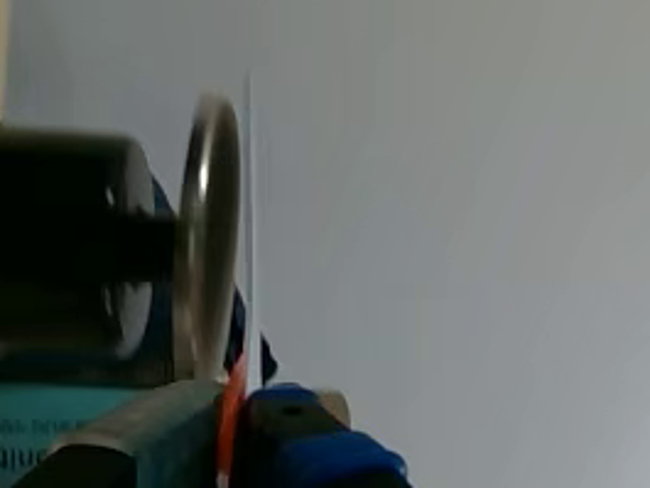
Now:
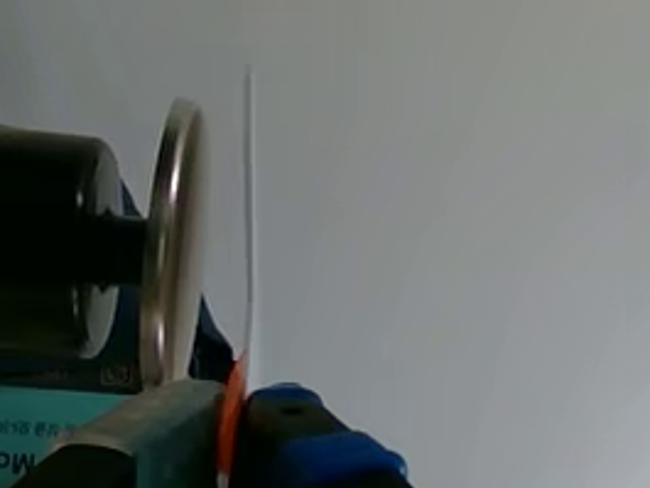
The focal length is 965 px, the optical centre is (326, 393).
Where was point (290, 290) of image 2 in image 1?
[325, 284]
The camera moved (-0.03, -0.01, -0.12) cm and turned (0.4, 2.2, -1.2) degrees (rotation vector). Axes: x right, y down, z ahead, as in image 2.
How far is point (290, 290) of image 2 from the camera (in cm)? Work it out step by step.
Match in image 1: (325, 284)
Lens distortion: small
Corrected for the turn = (325, 284) rotated by (-0.4, -2.2, 1.2) degrees = (290, 290)
Parallax in x = 290 − 290 = 0 px, too small to triangulate
Estimated depth ≈ 109.5 cm
